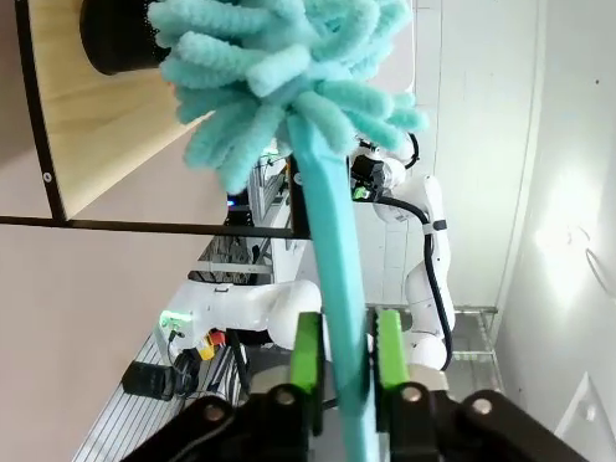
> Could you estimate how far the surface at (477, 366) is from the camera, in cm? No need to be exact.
392 cm
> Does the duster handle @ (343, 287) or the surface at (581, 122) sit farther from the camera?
the surface at (581, 122)
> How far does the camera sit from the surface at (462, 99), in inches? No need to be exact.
138 in
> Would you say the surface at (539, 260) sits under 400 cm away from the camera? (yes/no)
yes
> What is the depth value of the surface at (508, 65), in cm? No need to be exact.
328 cm
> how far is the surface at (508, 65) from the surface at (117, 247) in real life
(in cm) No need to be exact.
356 cm
